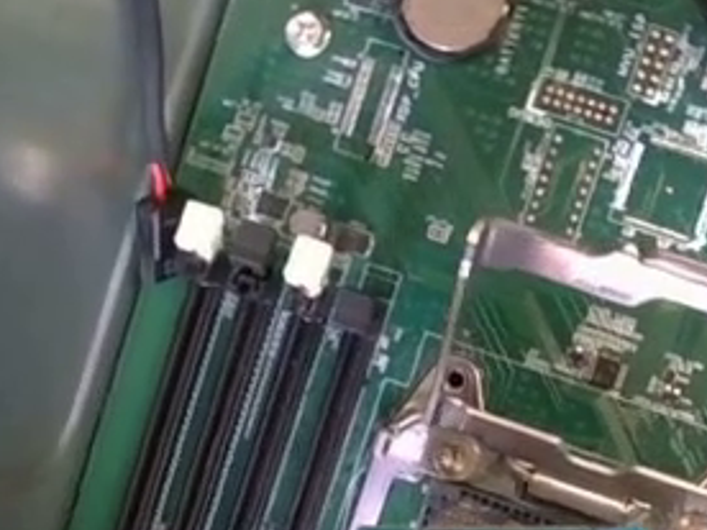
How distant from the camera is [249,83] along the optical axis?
19.8cm

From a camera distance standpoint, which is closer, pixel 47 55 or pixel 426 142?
pixel 47 55

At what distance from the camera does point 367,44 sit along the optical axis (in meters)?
0.194

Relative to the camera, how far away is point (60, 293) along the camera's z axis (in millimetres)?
174

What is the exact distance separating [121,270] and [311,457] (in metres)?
0.050

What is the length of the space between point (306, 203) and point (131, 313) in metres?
0.040

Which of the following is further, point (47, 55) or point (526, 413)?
point (526, 413)

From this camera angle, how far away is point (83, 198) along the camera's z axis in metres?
0.172

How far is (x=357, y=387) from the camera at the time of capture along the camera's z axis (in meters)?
0.190

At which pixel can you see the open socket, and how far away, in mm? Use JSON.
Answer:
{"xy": [477, 500], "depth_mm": 183}

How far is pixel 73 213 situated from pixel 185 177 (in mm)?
34

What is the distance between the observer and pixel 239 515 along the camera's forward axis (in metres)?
0.193

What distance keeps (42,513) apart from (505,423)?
90mm

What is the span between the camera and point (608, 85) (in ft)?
0.613

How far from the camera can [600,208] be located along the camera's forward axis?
0.186 metres

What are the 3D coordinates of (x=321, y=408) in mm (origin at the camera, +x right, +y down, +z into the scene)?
(-6, 27, 190)

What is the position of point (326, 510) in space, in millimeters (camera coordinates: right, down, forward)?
(-5, 47, 191)

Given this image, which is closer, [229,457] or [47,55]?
[47,55]
